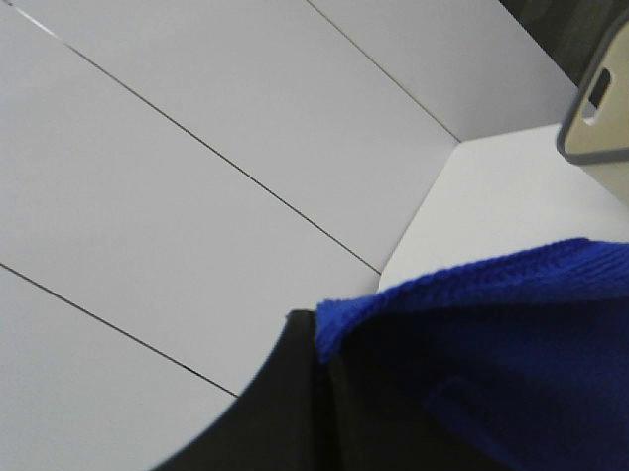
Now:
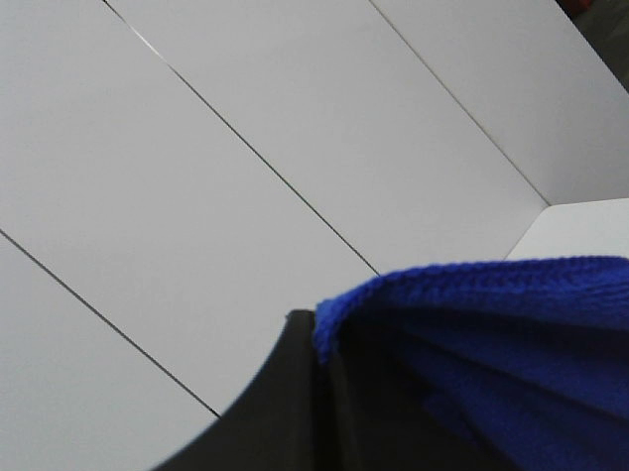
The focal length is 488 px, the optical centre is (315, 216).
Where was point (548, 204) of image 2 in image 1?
[458, 141]
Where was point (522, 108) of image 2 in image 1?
[429, 56]
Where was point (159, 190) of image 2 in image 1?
[105, 181]
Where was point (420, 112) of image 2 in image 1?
[337, 73]
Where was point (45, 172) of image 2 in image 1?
out of view
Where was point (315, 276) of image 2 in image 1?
[262, 236]
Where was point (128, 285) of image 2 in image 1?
[93, 270]
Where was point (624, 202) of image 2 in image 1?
[518, 135]
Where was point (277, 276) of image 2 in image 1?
[228, 241]
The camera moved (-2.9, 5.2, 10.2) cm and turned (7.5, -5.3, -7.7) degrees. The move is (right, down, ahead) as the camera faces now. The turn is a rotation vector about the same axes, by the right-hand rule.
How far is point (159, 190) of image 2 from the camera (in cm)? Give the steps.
Match in image 1: (105, 181)
Lens distortion: small
Corrected for the turn = (105, 181) rotated by (-7.5, 5.3, 7.7) degrees = (159, 221)
Disparity in y = 221 - 190 = 31 px
Pixels from centre = 221 - 216 = 5 px
Depth = (focal length * move down - pixels from centre * move ahead) / disparity = (488 * 5.2 - 5 * 10.2) / 31 = (2537.6 - 51) / 31 = 2486.6 / 31 = 80.2 cm
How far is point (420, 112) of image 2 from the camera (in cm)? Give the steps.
Match in image 1: (337, 73)
Lens distortion: small
Corrected for the turn = (337, 73) rotated by (-7.5, 5.3, 7.7) degrees = (396, 146)
Disparity in y = 146 - 112 = 34 px
Pixels from centre = 146 - 216 = -70 px
Depth = (focal length * move down - pixels from centre * move ahead) / disparity = (488 * 5.2 - (-70) * 10.2) / 34 = (2537.6 - (-714)) / 34 = 3251.6 / 34 = 95.6 cm
